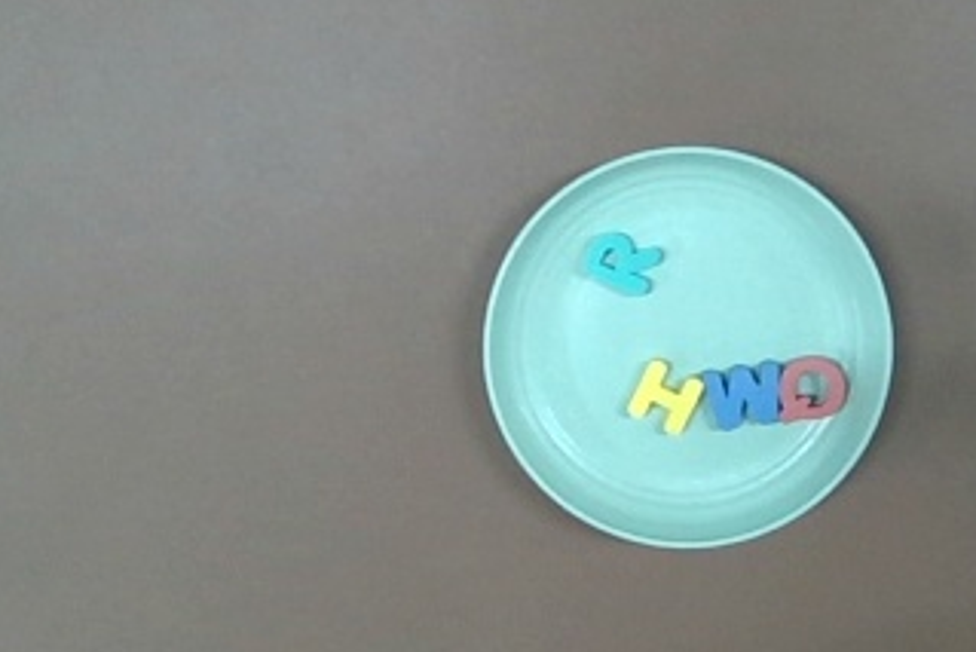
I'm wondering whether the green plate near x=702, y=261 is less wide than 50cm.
Yes.
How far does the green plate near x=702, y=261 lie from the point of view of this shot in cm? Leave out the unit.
59.8
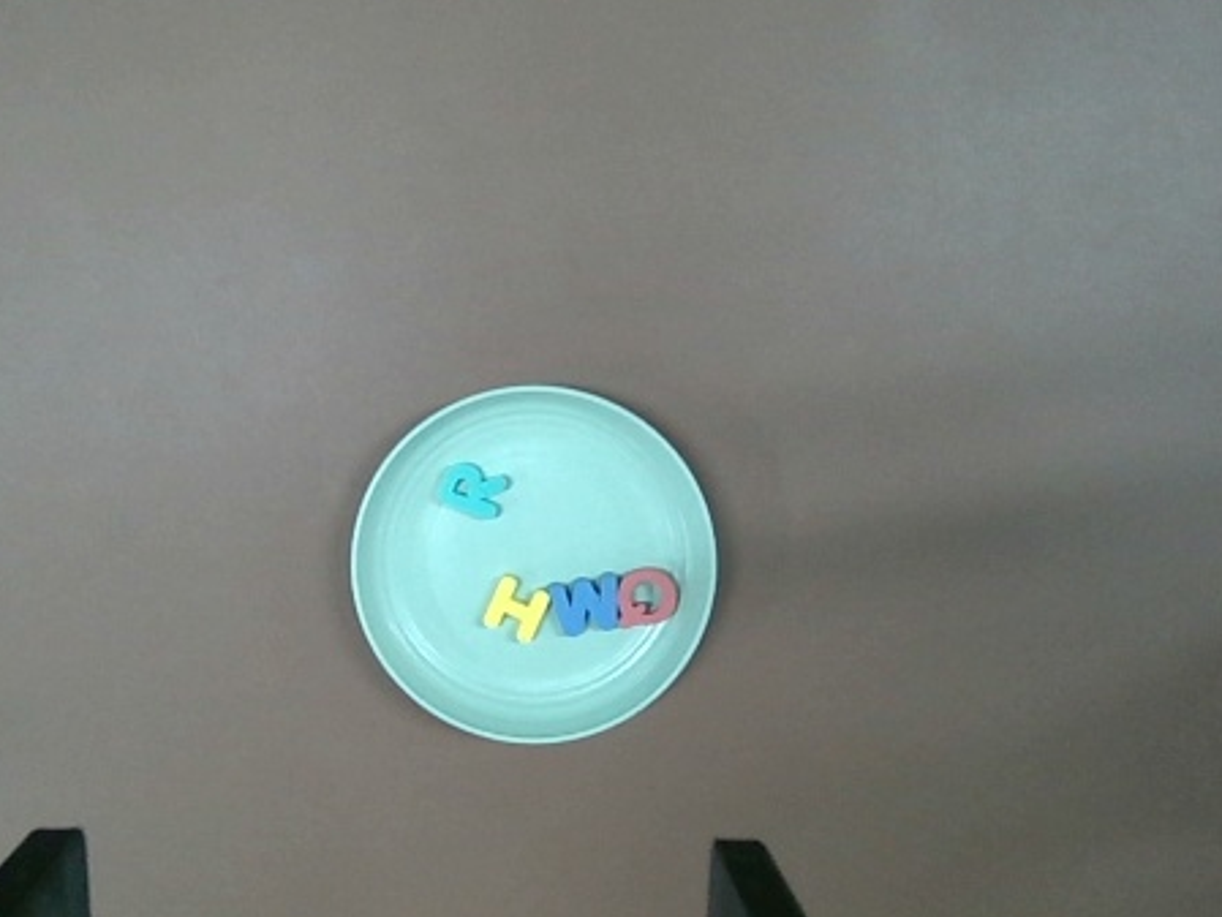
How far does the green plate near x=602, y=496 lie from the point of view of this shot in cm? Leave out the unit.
59.3
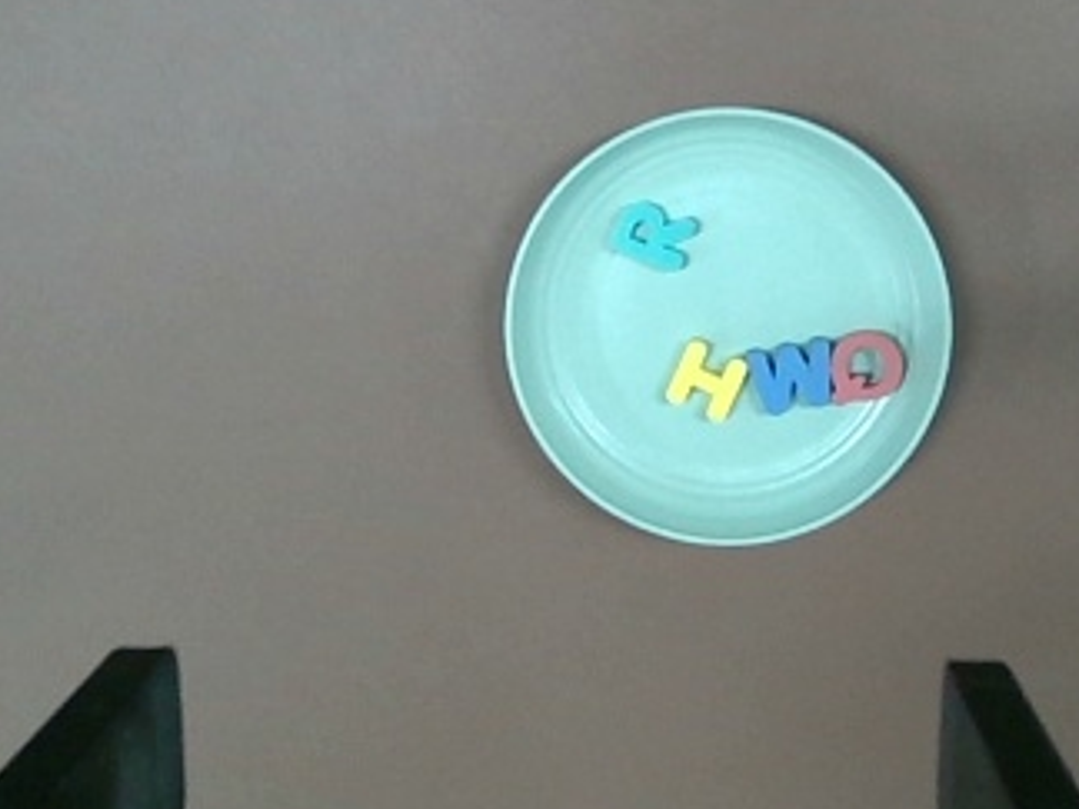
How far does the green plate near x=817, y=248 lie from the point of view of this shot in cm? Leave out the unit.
59.4
